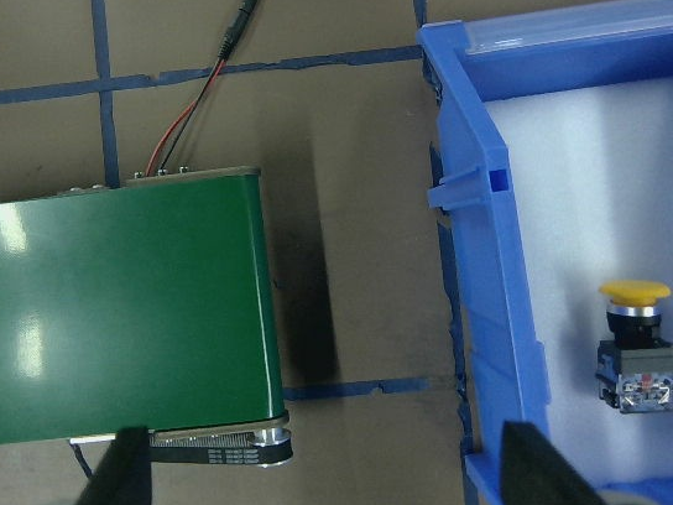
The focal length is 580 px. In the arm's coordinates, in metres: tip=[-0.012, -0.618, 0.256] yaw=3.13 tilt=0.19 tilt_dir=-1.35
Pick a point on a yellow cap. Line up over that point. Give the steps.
Yellow cap: at (627, 292)
Going straight down, the gripper lands at: (314, 337)
Gap right in the picture ≈ 0.189 m
Gap up in the picture ≈ 0.030 m
Picture right, in the arm's axes = (cos(yaw), sin(yaw)) = (cos(3.13), sin(3.13)) = (-1.000, 0.012)
Picture up, in the arm's axes = (-sin(yaw), cos(yaw)) = (-0.012, -1.000)
Move = gap right × picture right + gap up × picture up = 0.189 × (-1.000, 0.012) + 0.030 × (-0.012, -1.000) = (-0.189, -0.028) m
Target = tip + move = (-0.012, -0.618) + (-0.189, -0.028) = (-0.201, -0.646) m
Length of the move = √((-0.189)² + (-0.028)²) = 0.191 m
Lined up before the move (within 0.02 m)? 0.191 ≥ 0.02, so no
